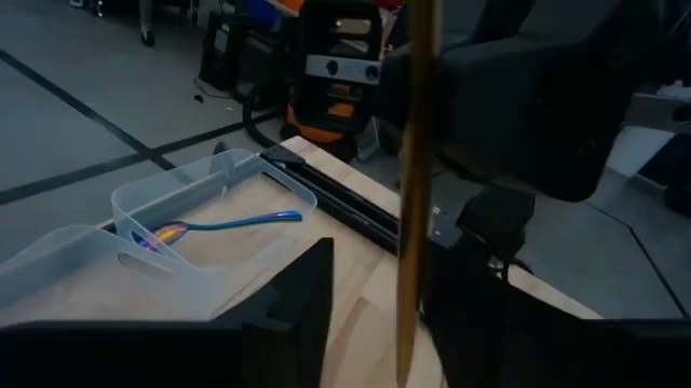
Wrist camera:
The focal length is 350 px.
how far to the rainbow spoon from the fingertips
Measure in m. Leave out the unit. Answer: 0.353
